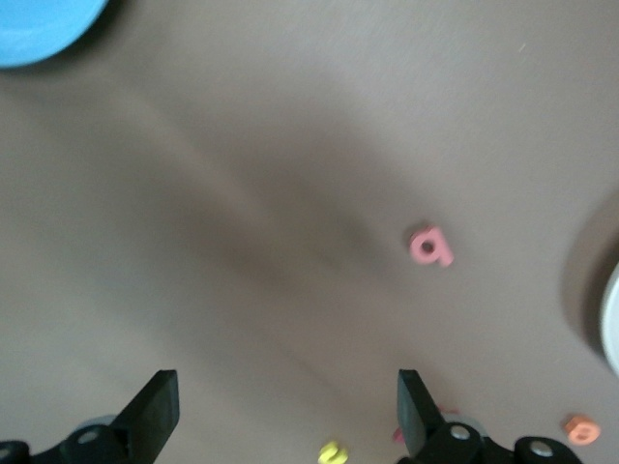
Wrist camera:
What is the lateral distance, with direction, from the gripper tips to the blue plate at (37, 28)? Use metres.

Left: 0.159 m.

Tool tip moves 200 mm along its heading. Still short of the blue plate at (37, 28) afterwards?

No.

